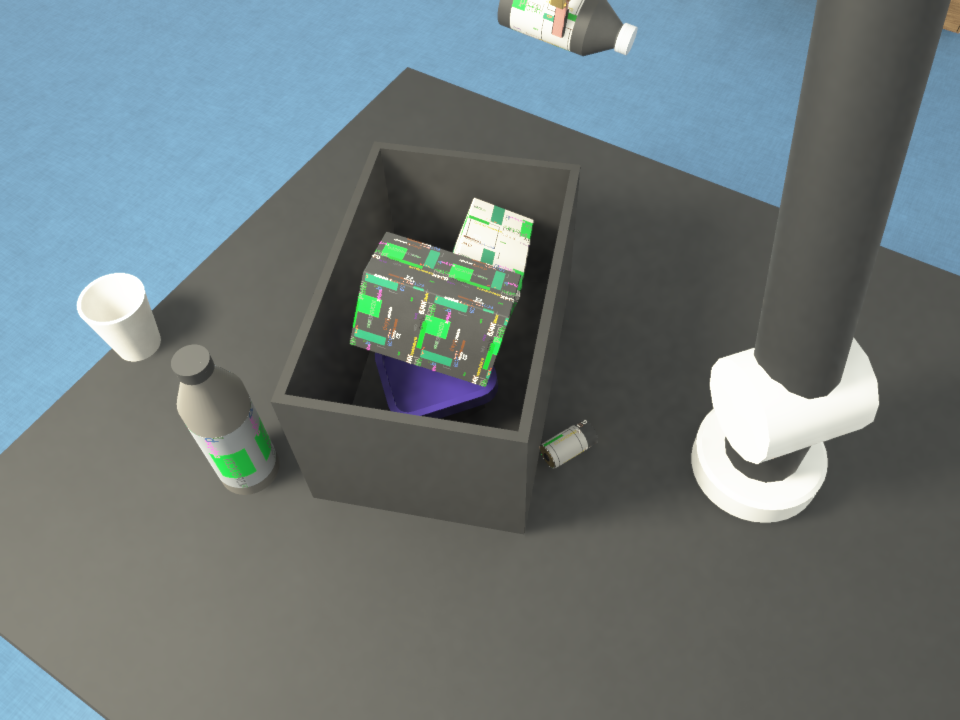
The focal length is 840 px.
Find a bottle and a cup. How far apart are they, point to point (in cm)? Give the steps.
Bottle: at (582, 25), depth: about 87.6 cm
Cup: at (114, 304), depth: about 87.1 cm
Difference in the image plane: about 56.6 cm
Depth difference = 87.6 - 87.1 = 0.5 cm
Distance = sqrt(difference in the image plane^2 + depth difference^2) = sqrt(56.6^2 + 0.5^2) = 56.6 cm
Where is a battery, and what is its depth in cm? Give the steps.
Pixel: (568, 443)
Edge pixels: (544, 458), (593, 428)
Size in pixels = sqrt((593 - 544)^2 + (458 - 428)^2) = 57 px
True size: about 5.5 cm
Distance = focal length * true size / size in pixels = 840 * 5.5 / 57 = 81.1 cm
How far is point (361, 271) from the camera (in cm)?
80.4
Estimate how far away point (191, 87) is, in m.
2.265
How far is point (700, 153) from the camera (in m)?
2.059
